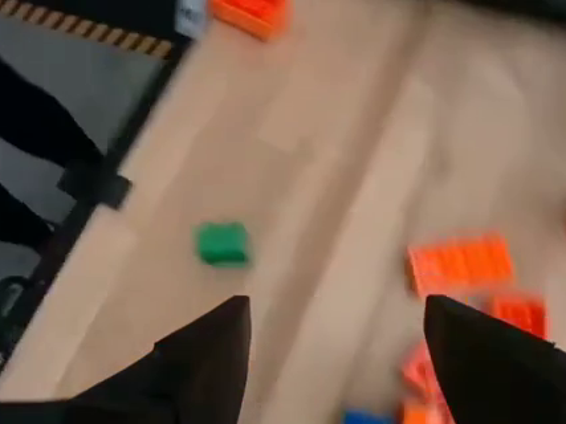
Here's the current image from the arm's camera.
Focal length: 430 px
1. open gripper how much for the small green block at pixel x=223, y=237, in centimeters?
roughly 3.2 centimeters
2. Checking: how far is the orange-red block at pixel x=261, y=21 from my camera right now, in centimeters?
roughly 35.2 centimeters
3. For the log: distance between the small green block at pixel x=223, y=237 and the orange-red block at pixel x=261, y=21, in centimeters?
roughly 19.2 centimeters
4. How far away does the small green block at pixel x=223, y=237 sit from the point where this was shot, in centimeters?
roughly 28.3 centimeters
